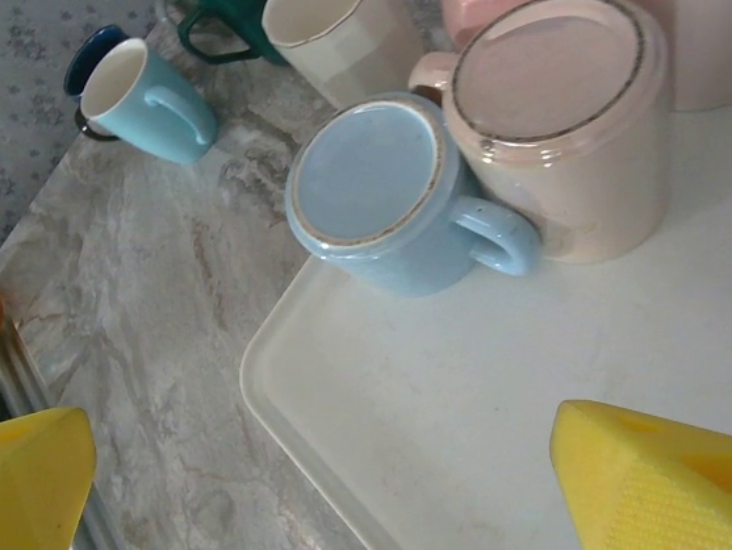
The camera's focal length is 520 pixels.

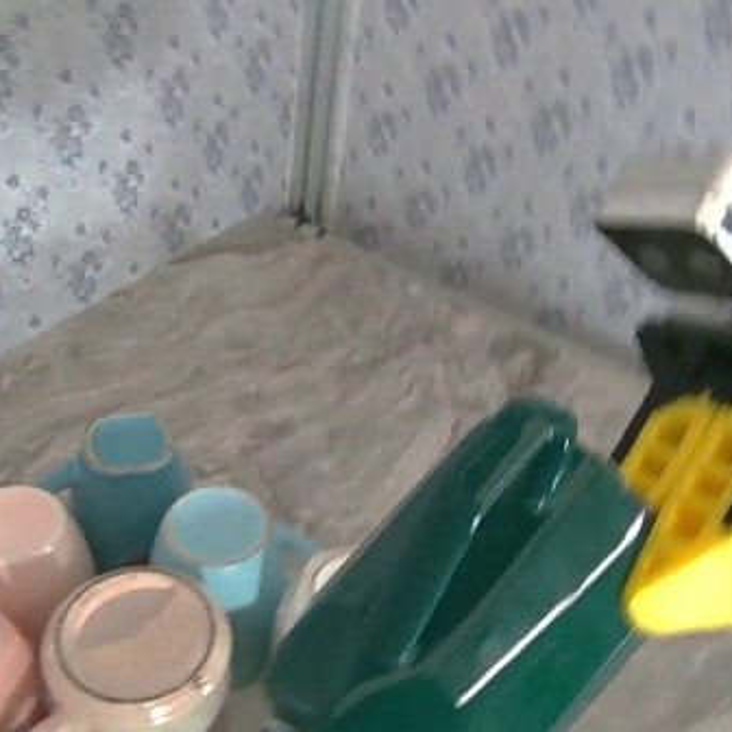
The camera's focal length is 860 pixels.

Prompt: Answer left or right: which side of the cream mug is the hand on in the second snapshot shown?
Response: right

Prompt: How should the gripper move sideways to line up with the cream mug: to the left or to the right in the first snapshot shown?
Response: right

